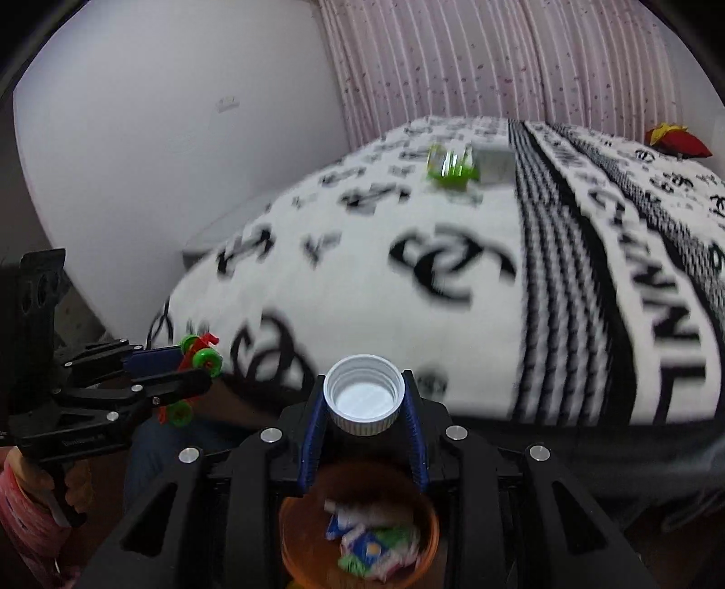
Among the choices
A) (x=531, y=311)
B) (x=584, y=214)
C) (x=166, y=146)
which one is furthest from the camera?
(x=166, y=146)

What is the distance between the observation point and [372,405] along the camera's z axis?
0.101 metres

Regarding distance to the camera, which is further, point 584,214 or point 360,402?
point 584,214

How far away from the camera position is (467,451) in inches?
2.64

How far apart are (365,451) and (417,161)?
0.561m

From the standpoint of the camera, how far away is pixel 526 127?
2.881ft

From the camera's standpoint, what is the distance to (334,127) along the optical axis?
201.4 centimetres

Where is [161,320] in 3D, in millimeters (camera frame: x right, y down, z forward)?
(-331, 9, 365)

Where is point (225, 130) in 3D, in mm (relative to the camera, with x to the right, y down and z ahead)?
(-809, -1064, 1200)

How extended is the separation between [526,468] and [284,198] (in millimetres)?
577

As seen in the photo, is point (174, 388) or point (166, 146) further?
point (166, 146)

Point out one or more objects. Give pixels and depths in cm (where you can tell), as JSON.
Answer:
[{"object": "toy car", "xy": [195, 357], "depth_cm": 15.6}, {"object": "grey box", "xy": [496, 165], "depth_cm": 33.7}, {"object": "pink sleeve", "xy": [22, 507]}, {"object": "white bottle cap", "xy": [364, 400], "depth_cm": 10.2}, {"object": "bed", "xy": [453, 281], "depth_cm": 22.2}, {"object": "pink curtain", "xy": [498, 59]}]

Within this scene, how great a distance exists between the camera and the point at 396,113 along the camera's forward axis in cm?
193.9

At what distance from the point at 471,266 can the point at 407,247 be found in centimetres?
6.8

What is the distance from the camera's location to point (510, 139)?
660mm

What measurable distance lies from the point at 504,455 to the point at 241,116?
1.892m

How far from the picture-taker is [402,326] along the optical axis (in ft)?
0.711

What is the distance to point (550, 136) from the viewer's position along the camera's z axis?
691mm
